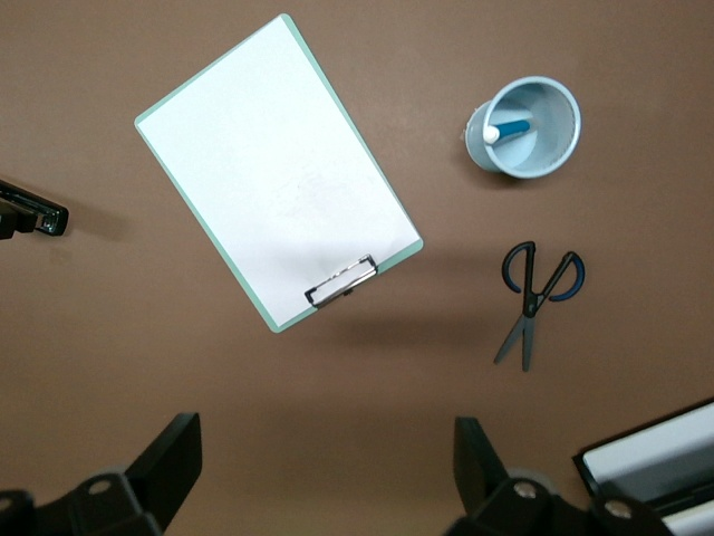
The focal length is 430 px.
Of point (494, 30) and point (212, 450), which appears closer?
point (494, 30)

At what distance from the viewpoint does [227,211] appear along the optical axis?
524 millimetres

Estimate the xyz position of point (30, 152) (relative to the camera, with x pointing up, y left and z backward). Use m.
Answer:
(0.144, 0.404, -0.525)

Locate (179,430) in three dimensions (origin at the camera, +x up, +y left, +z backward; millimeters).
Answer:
(-50, 56, -134)

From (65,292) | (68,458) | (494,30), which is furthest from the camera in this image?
(68,458)

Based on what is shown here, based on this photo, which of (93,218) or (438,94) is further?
(93,218)

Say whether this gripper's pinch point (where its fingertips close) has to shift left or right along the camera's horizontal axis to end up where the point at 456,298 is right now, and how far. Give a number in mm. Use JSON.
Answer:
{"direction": "right", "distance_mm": 130}

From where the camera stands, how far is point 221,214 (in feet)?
1.725

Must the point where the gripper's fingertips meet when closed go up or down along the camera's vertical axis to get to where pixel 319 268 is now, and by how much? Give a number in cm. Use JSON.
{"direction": "up", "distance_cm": 6.2}

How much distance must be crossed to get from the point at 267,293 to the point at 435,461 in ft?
1.043

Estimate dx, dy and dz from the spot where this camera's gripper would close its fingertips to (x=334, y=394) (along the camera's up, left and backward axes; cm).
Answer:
(-10.4, 2.3, -40.3)

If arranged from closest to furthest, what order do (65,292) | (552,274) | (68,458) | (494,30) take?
(494,30) < (552,274) < (65,292) < (68,458)

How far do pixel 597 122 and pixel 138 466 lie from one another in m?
0.538

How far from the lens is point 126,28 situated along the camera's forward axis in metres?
0.490

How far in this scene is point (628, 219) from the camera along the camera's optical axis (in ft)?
1.644

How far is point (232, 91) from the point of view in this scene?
49.6cm

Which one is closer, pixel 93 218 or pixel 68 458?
pixel 93 218

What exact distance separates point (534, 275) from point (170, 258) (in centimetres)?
45.1

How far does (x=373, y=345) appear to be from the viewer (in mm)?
550

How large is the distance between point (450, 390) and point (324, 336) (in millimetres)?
177

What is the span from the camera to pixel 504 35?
0.470 meters

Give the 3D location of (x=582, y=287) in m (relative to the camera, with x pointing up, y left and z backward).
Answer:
(-0.021, -0.270, -0.520)

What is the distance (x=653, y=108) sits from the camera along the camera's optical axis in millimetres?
476

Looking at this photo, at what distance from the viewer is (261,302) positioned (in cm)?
54.4

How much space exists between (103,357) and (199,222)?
23.3cm

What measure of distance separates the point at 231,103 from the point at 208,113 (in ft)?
0.100

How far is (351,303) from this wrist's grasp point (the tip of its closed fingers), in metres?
0.377
